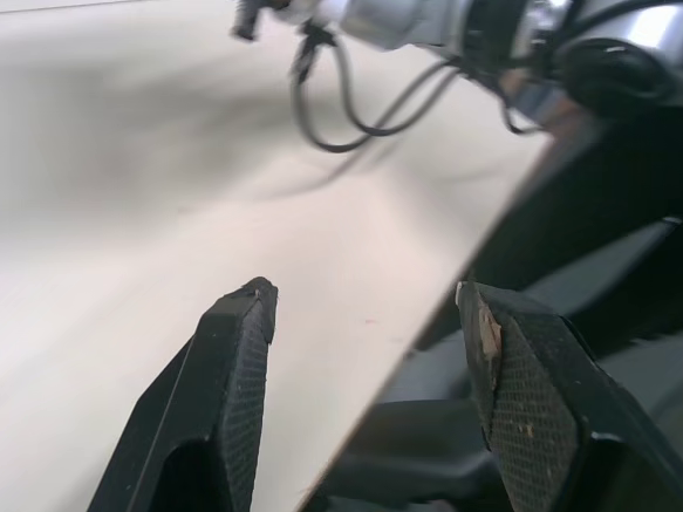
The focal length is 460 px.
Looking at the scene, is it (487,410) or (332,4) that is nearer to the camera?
(487,410)

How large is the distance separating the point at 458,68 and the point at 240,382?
0.945 ft

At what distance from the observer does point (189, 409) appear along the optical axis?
6.2 centimetres

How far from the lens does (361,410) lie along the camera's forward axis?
26.1cm

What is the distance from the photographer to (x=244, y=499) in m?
0.07

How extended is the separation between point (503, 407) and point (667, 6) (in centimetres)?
25.3

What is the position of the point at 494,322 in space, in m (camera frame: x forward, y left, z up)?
(0.082, -0.027, -0.012)

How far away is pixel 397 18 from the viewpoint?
0.899 feet

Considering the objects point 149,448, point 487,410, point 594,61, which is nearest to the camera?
point 149,448

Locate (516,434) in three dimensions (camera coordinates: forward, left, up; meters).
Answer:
(0.075, -0.028, -0.029)

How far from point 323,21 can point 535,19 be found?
122 mm

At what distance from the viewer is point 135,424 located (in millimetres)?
63

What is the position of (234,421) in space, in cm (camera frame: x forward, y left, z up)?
(6.6, 1.5, -2.4)

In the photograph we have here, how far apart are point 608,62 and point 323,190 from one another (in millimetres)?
198

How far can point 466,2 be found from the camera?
0.27 metres

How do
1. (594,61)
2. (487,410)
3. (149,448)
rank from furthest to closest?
1. (594,61)
2. (487,410)
3. (149,448)

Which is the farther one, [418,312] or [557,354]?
[418,312]

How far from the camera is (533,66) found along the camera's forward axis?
0.908ft

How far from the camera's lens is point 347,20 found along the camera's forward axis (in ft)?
0.90

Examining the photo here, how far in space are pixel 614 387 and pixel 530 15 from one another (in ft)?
0.85

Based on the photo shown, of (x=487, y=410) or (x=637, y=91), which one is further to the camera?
(x=637, y=91)

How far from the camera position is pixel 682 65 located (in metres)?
0.24

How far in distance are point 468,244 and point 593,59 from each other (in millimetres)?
172
